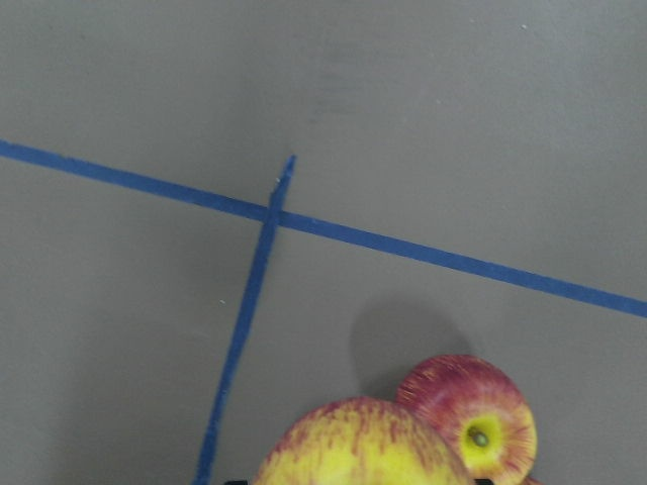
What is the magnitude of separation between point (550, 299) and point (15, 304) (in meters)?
0.330

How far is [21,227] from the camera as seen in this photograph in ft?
0.933

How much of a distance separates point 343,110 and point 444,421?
0.625ft

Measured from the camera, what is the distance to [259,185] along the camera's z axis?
0.959 ft

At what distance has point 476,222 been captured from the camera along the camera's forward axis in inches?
11.73

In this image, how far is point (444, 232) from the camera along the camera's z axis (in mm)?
297

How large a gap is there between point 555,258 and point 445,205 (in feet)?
0.256

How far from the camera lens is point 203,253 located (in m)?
0.288

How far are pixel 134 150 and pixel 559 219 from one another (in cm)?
27.1

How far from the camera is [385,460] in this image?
0.128m

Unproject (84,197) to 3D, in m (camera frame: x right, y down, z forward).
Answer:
(-0.146, -0.029, 0.287)

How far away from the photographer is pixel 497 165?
301mm

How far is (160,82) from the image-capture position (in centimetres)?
29.3

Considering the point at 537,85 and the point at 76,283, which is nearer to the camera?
the point at 76,283

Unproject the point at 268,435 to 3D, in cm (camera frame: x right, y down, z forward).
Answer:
(-3.4, 11.5, 28.5)

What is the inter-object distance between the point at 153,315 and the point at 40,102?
5.85 inches

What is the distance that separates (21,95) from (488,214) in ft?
0.984

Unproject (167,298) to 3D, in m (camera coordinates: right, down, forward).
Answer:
(-0.095, 0.032, 0.286)

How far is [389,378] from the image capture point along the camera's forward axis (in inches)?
11.42
